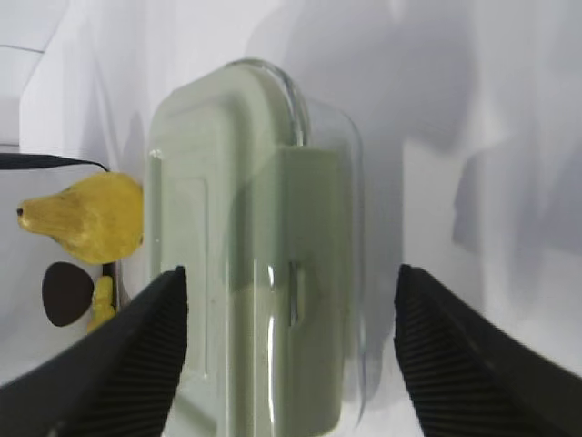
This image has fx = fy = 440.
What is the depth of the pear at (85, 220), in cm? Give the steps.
Real size ≈ 6.3 cm
Edges: (72, 184), (102, 264)
Size in the image = sqrt((102 - 72)^2 + (264 - 184)^2) = 85 px
Distance = focal length * real size / size in the image = 440 * 6.3 / 85 = 32.6 cm
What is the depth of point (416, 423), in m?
0.16
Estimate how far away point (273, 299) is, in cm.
12.9
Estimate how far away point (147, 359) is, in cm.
9.0
